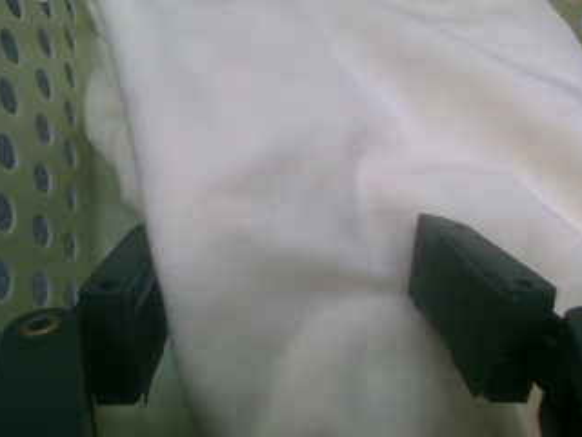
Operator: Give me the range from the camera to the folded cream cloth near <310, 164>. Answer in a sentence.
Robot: It's roughly 9 centimetres from the lens.
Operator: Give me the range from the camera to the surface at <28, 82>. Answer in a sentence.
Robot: It's roughly 10 centimetres from the lens.
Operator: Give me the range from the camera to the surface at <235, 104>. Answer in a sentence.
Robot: It's roughly 9 centimetres from the lens.
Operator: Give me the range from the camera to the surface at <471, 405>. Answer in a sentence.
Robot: It's roughly 8 centimetres from the lens.
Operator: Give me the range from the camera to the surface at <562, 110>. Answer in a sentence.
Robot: It's roughly 11 centimetres from the lens.
